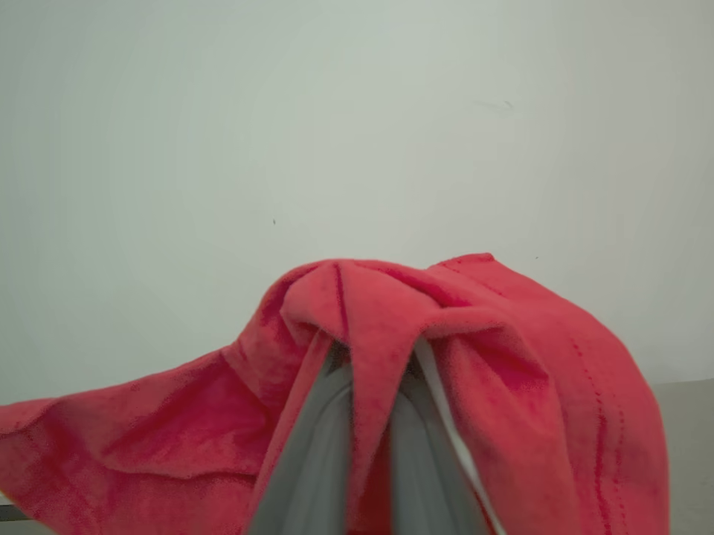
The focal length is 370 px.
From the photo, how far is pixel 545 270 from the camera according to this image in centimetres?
74.9

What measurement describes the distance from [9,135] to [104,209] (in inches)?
6.54

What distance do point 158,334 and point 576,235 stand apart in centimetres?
84.0

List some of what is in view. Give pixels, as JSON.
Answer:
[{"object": "cloth", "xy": [378, 328]}]

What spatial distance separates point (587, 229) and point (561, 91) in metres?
0.279

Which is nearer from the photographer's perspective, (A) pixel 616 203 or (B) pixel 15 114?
(B) pixel 15 114

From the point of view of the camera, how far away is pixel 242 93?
61.4cm

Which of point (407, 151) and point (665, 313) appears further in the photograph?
point (665, 313)

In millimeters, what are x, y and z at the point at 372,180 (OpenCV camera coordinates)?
(26, -156, 668)

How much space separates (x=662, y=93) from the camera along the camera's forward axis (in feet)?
2.326

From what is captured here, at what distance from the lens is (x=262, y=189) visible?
642mm

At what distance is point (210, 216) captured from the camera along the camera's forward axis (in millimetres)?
636

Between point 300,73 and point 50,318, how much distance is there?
0.583 metres

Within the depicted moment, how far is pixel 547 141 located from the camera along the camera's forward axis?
27.61 inches

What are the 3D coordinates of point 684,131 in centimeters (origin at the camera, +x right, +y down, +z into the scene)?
(69.5, -29.3, 73.7)

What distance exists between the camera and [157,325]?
648mm

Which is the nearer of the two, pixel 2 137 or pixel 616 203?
pixel 2 137

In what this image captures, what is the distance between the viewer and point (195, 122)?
61.0cm
